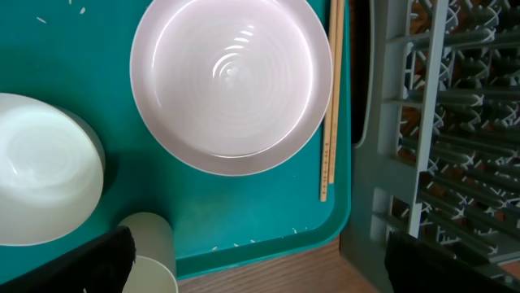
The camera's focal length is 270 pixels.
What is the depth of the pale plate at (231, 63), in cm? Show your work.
Real span ≈ 18.4 cm
Opposite edges: (132, 87), (331, 87)
Span in the image = 331 - 132 = 199 px
Distance = focal length * real span / span in the image = 270 * 18.4 / 199 = 25.0 cm
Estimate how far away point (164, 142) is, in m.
0.240
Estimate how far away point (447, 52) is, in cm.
28.9
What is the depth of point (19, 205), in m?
0.230
